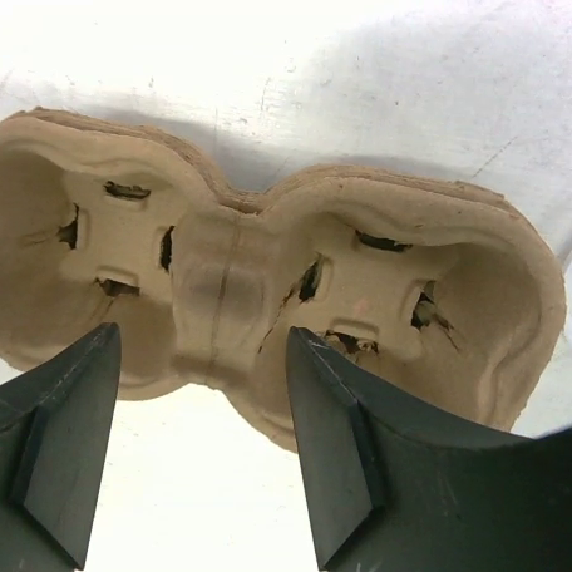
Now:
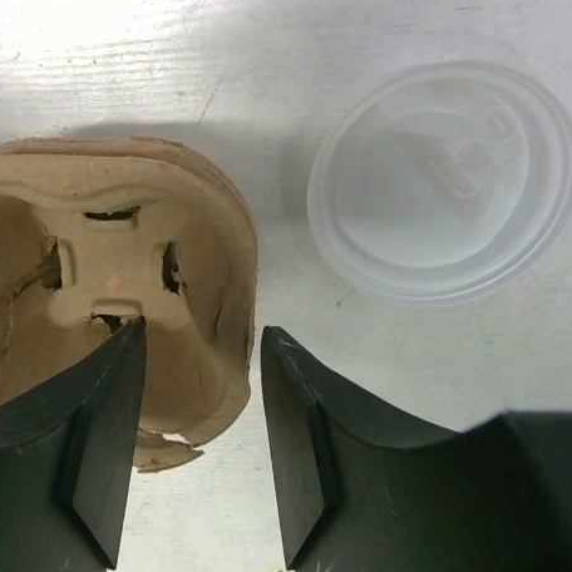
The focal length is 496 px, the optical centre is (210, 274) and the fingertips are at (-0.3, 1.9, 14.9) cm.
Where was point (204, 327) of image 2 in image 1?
[476, 366]
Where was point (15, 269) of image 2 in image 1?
[291, 276]
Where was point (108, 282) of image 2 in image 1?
[355, 305]
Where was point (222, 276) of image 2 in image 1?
[521, 326]
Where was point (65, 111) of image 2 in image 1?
[352, 139]
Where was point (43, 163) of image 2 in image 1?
[402, 193]
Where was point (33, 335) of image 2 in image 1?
[277, 339]
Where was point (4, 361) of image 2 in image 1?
[257, 359]
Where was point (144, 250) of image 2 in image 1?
[402, 282]
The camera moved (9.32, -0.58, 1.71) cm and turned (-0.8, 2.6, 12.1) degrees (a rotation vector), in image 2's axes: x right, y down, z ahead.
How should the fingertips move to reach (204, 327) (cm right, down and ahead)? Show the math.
Same point in image 1: (476, 366)
Lens distortion: small
Corrected for the turn = (476, 366) rotated by (0.8, -2.6, -12.1) degrees = (460, 303)
Parallax in x = 460 − 204 = 256 px
Pixels from centre = 460 − 210 = 250 px
Depth = (focal length × move right − pixels from centre × move ahead) ÷ parallax = (496 × 9.32 − 250 × 1.71) ÷ 256 = (4622.72 − 427.5) ÷ 256 = 4195.22 ÷ 256 = 16.4 cm
Right of the camera = (x − centre x) × depth ÷ focal length = (204 − 210) × 16.4 ÷ 496 = -0.2 cm
Down from the camera = (y − centre y) × depth ÷ focal length = (327 − 274) × 16.4 ÷ 496 = 1.8 cm
Offset = (right, down, depth) − fingertips = (-0.2, 1.8, 16.4) − (-0.3, 1.9, 14.9) = (0.1, -0.1, 1.5) cm
Would the fingertips close on that exact spot? maybe
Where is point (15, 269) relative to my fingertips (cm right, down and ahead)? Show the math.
Same point in image 1: (291, 276)
Lens distortion: small
Corrected for the turn = (291, 276) rotated by (0.8, -2.6, -12.1) degrees = (266, 255)
Parallax in x = 266 − 15 = 251 px
Pixels from centre = 266 − 210 = 56 px
Depth = (focal length × move right − pixels from centre × move ahead) ÷ parallax = (496 × 9.32 − 56 × 1.71) ÷ 251 = (4622.72 − 95.76) ÷ 251 = 4526.96 ÷ 251 = 18.0 cm
Right of the camera = (x − centre x) × depth ÷ focal length = (15 − 210) × 18.0 ÷ 496 = -7.1 cm
Down from the camera = (y − centre y) × depth ÷ focal length = (269 − 274) × 18.0 ÷ 496 = -0.2 cm
Offset = (right, down, depth) − fingertips = (-7.1, -0.2, 18.0) − (-0.3, 1.9, 14.9) = (-6.8, -2.1, 3.1) cm
Would the fingertips close on that exact spot? no
